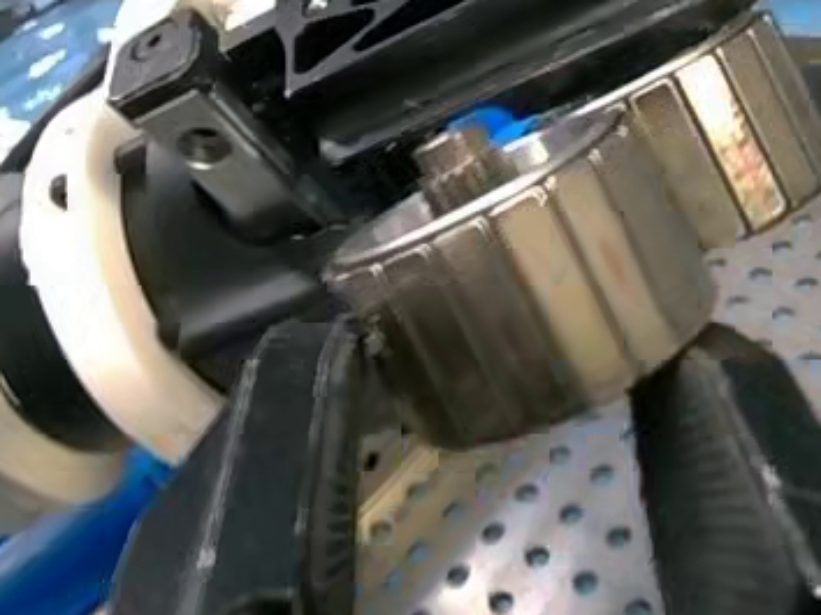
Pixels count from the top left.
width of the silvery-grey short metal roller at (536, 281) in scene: 31mm
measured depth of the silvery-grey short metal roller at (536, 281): 79mm
